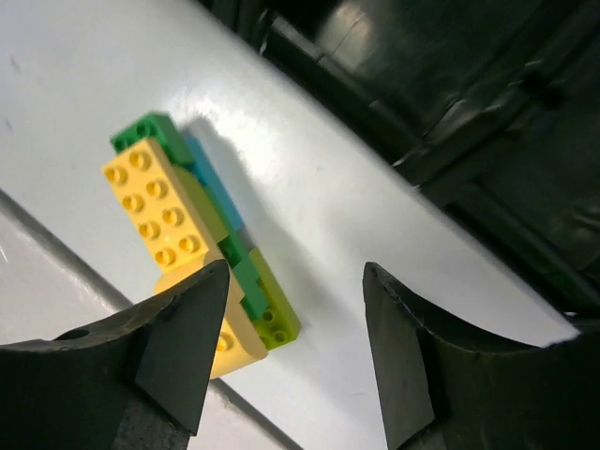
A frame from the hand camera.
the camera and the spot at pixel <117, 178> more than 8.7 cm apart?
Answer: Yes
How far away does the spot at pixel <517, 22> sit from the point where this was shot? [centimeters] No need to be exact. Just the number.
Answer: 18
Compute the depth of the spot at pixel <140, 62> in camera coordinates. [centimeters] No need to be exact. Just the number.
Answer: 23
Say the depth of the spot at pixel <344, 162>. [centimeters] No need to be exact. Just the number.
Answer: 22
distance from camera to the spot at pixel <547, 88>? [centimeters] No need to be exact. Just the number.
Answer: 13
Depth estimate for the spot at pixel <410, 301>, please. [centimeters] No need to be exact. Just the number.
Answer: 10
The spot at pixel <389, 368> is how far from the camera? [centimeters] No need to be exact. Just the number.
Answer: 10
